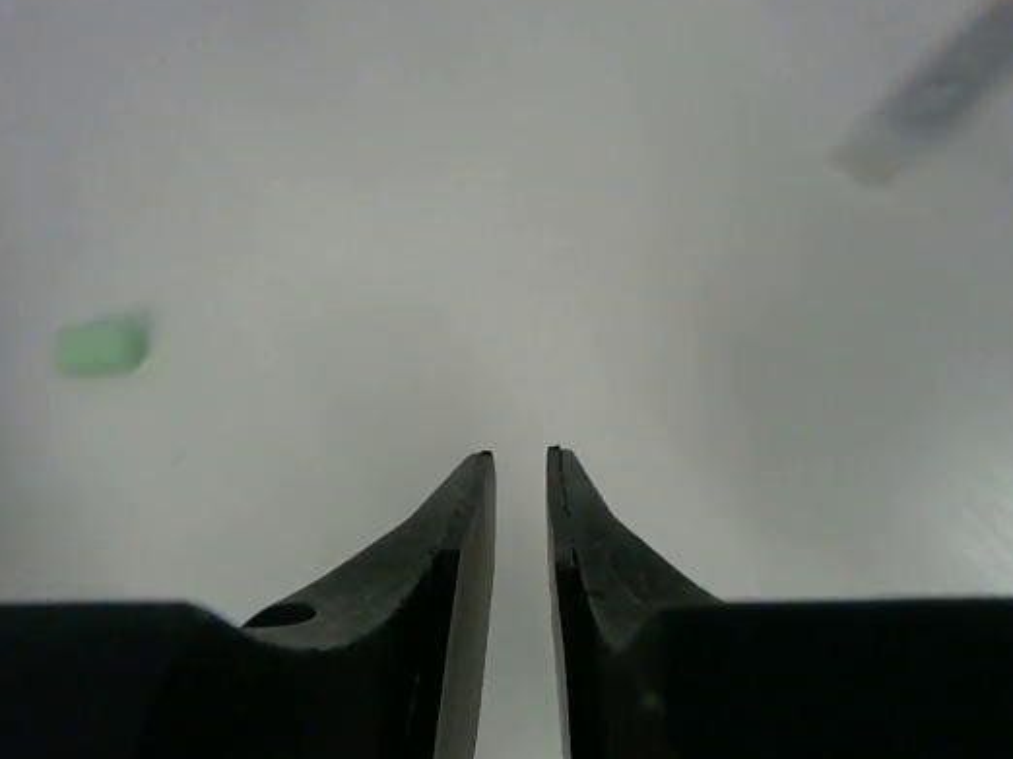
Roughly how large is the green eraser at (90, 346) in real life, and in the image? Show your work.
Real span ≈ 4.5 cm
Opposite edges: (55, 346), (148, 346)
Apparent span = 148 - 55 = 93 px
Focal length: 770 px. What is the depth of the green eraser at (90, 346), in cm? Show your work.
Depth = focal length · real span / apparent span = 770 · 4.5 / 93 = 37.3 cm
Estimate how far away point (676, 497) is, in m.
0.26
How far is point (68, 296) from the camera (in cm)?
38.0
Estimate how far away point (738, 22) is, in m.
0.30
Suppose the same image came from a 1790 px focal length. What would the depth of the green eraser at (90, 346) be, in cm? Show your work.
Depth = focal length · real span / apparent span = 1790 · 4.5 / 93 = 86.6 cm
